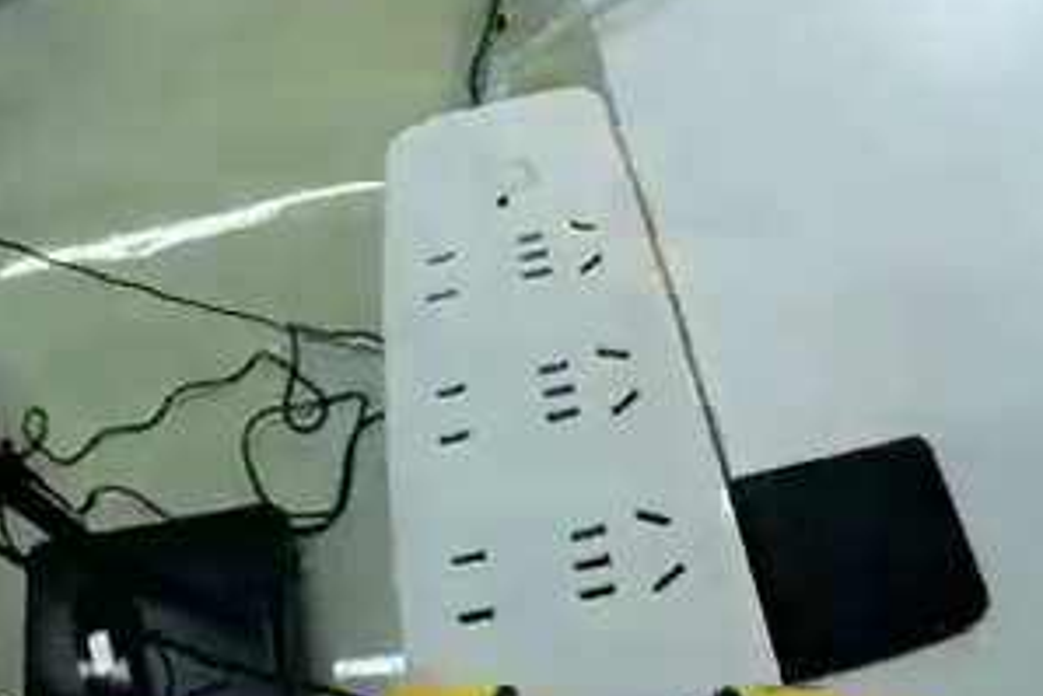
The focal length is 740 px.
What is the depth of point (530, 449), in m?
0.161
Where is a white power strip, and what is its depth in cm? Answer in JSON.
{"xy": [572, 568], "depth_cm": 14.5}
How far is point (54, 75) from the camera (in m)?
1.643
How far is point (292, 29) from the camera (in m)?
1.658
